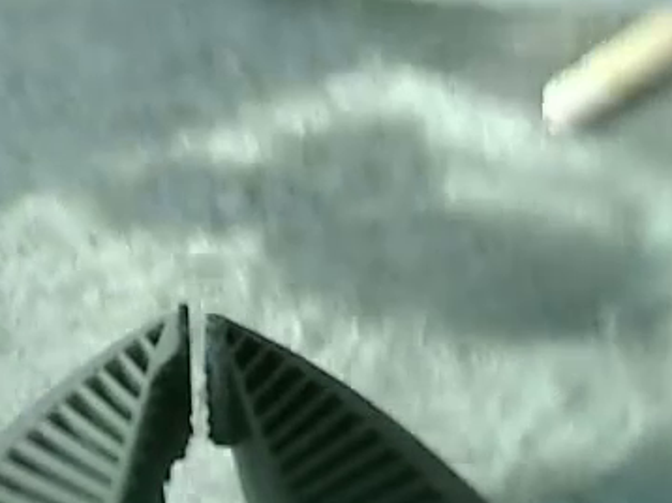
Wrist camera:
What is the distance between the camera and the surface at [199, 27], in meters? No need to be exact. 0.28 m
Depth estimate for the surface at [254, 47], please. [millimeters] 275 mm
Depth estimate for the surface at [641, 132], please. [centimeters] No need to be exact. 24 cm
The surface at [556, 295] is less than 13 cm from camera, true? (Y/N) N
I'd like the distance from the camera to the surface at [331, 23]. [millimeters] 274 mm
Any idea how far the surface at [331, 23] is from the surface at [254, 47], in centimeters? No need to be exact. 3 cm
